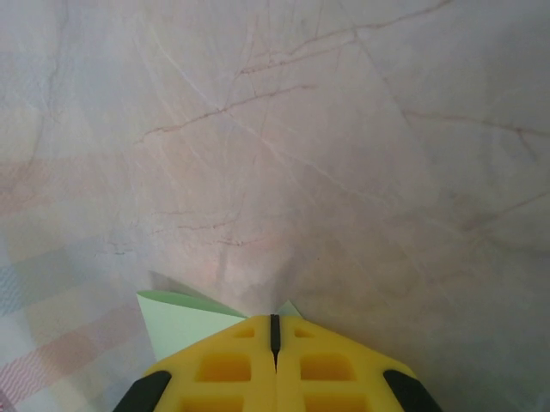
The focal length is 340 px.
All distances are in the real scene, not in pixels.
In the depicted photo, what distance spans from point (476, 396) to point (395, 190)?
44 millimetres

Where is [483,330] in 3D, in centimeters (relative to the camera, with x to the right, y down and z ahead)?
(3.9, 2.3, 6.1)

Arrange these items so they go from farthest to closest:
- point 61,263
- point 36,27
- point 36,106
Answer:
point 61,263
point 36,106
point 36,27

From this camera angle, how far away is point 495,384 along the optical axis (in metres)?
0.06

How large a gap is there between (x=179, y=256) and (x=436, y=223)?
84mm

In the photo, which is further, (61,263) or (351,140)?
(61,263)

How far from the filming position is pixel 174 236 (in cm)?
11.5

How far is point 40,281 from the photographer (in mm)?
235

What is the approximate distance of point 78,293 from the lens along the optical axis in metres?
0.19

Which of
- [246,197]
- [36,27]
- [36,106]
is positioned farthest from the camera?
[36,106]

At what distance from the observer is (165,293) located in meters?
0.12

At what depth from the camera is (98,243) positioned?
0.16 metres

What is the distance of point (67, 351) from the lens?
241 mm

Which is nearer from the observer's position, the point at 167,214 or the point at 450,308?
the point at 450,308

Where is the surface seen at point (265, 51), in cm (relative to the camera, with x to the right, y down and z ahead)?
(-0.1, -3.4, 7.4)

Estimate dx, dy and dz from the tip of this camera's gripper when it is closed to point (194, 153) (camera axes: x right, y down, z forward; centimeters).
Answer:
(-2.3, -5.1, 0.4)

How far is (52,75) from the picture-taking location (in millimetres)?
140

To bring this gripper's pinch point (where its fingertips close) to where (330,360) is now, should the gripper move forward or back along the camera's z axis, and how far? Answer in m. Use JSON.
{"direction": "back", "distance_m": 0.023}

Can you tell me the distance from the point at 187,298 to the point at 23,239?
0.601 feet

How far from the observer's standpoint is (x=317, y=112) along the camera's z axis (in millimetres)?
70

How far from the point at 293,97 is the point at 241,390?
0.06m

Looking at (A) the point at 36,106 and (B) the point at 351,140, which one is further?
(A) the point at 36,106

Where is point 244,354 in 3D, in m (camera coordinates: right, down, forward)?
(-0.005, 0.030, 0.070)

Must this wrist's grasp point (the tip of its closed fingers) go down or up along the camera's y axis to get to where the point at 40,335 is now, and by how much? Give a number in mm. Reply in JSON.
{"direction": "down", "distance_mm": 72}

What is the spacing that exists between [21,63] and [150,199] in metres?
0.10

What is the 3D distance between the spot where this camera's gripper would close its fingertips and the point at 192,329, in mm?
39

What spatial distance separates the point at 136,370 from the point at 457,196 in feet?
0.57
